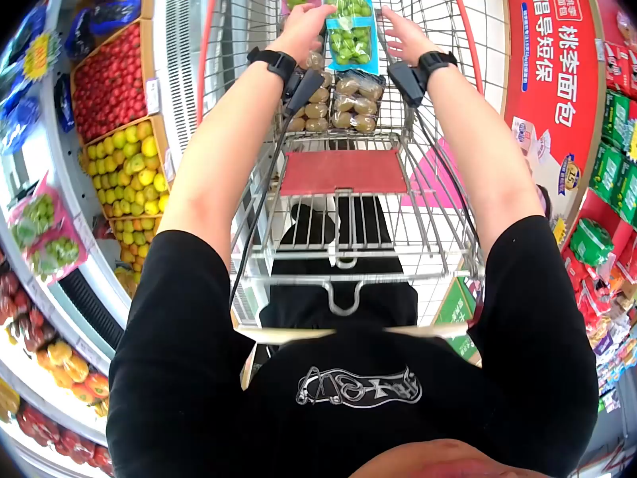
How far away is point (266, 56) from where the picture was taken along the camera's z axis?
23.3cm

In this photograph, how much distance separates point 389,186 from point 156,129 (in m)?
0.605

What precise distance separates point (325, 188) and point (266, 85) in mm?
279

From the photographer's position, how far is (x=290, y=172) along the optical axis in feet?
1.760

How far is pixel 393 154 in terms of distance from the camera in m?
0.578

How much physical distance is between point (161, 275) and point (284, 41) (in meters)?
0.291

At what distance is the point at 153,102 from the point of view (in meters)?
0.444

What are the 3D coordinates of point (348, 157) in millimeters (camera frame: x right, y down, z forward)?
(72, -200, 572)

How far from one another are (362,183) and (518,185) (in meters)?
0.341

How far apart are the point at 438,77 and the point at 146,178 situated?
73.5cm

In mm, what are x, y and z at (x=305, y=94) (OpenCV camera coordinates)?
(-19, -190, 282)

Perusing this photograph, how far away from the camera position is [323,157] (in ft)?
1.861

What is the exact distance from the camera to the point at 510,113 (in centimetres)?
85.6

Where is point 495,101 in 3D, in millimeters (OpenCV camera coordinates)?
(949, -750, 909)

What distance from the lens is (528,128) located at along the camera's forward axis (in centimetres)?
74.4

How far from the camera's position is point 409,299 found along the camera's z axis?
0.532 metres

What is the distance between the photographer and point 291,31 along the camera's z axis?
0.746 ft
